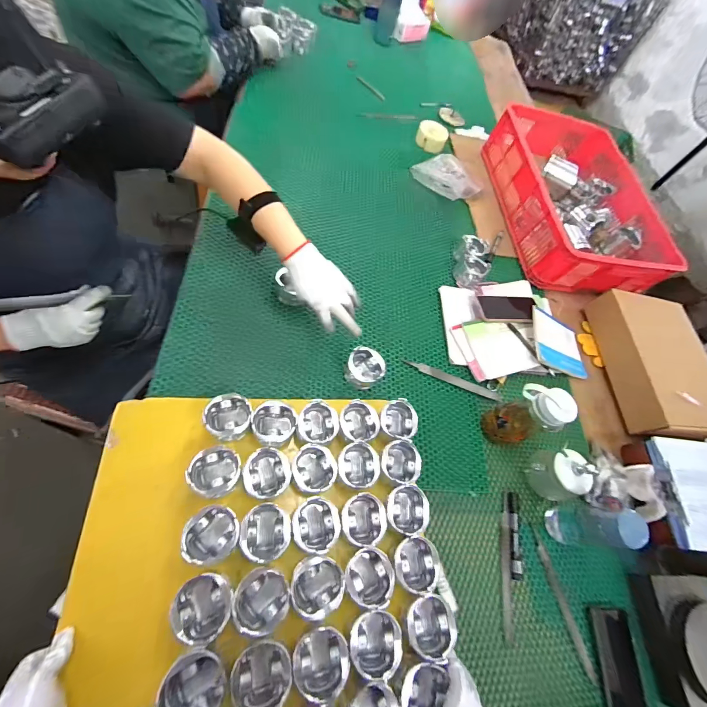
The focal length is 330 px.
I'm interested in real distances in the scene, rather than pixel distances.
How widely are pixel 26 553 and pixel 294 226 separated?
1.680m

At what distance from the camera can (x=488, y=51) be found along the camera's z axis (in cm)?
142.2

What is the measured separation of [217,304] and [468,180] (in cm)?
77.0

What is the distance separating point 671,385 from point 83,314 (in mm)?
1375

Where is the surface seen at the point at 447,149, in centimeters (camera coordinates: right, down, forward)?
(30.7, -66.3, 106.9)

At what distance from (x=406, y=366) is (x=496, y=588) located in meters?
0.426

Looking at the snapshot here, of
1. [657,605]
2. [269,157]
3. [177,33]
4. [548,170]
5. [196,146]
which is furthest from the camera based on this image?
[269,157]

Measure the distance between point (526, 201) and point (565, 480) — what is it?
738mm

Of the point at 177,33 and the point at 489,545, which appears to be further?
the point at 177,33

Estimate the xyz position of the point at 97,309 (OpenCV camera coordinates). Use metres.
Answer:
(-0.449, -0.076, 0.578)

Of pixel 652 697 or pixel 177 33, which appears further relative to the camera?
pixel 177 33

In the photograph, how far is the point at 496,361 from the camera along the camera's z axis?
0.743 m

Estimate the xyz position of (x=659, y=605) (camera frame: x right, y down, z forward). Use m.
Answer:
(0.539, 0.442, 0.579)

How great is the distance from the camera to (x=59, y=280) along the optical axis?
1.758ft

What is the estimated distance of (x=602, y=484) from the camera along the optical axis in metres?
0.654

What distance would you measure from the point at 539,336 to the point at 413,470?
1.940ft

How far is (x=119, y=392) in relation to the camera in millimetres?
724

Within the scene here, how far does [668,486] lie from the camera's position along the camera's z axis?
2.154ft

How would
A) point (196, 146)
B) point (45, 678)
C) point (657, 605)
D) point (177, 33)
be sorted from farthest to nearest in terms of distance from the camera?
point (177, 33) → point (657, 605) → point (196, 146) → point (45, 678)

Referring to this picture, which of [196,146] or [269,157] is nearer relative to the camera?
[196,146]

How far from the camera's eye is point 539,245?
2.906ft

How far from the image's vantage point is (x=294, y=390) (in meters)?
0.623

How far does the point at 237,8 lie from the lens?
1.031 m
